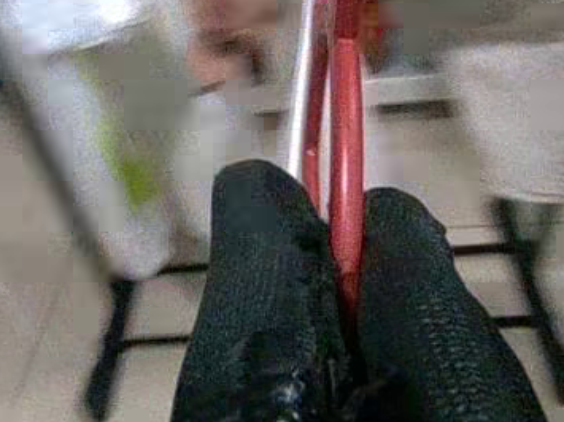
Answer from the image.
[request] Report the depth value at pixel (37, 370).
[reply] 101.2 cm.
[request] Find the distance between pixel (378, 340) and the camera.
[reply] 6.6 cm.
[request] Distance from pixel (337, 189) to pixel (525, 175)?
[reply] 63.8 cm.
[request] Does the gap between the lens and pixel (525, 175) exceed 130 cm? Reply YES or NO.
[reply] NO.
